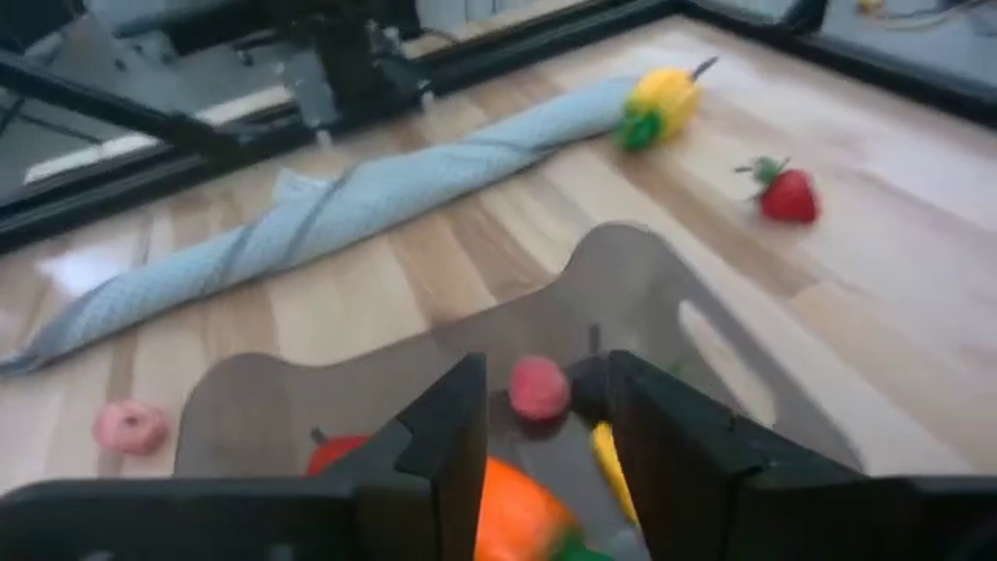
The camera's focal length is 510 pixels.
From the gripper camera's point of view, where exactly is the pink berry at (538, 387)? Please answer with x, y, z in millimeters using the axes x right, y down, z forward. [18, 48, 236]
